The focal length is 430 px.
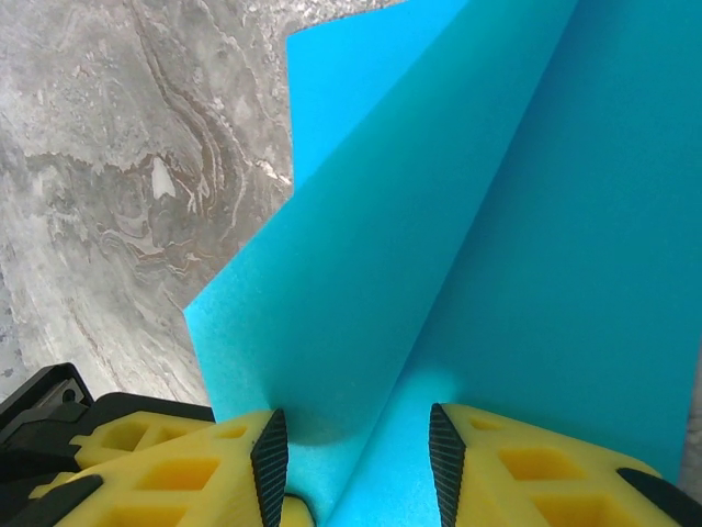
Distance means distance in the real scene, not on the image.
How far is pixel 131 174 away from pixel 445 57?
0.18 metres

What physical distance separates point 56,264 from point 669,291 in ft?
1.32

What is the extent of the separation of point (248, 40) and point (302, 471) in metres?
0.12

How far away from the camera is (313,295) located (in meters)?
0.08

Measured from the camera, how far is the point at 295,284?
0.277 ft

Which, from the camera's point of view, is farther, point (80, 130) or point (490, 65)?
point (80, 130)

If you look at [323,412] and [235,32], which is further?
[235,32]

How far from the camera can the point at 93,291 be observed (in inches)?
11.22

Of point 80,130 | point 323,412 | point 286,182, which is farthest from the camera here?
point 80,130

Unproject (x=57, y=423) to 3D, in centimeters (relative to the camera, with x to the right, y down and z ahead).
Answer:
(-8.3, 4.5, 11.9)

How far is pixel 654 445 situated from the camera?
0.07m

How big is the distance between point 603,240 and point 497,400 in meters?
0.03

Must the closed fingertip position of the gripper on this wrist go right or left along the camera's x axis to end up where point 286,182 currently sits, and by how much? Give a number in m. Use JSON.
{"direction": "left", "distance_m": 0.020}

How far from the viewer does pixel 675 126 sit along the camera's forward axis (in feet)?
0.20

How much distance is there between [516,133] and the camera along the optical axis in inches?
2.71

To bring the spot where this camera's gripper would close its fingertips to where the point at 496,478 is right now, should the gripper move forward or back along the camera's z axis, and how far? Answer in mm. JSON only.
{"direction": "back", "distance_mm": 32}

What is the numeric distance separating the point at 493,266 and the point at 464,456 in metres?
0.03

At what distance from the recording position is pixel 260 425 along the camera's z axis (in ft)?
0.27

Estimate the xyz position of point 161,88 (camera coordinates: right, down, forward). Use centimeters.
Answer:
(-7.5, -6.9, 16.7)

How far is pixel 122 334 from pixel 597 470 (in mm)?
265

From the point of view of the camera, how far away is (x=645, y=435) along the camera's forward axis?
0.07 metres

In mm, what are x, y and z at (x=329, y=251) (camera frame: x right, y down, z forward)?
(-4, -2, 80)

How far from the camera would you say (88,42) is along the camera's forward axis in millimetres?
210

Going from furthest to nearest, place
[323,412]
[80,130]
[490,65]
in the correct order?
[80,130]
[323,412]
[490,65]

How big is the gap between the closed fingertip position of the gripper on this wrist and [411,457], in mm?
15

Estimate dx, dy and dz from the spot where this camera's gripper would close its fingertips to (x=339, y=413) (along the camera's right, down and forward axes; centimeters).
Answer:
(-0.4, -0.3, 0.0)

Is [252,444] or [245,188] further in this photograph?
[245,188]
